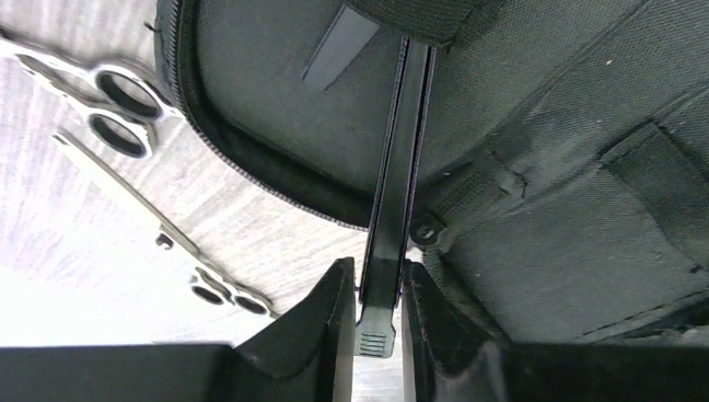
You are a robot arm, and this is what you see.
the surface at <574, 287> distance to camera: 16.2 cm
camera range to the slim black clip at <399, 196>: 12.4 cm
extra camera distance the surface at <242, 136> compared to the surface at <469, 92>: 3.9 cm
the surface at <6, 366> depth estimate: 3.4 cm
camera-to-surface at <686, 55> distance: 9.2 cm
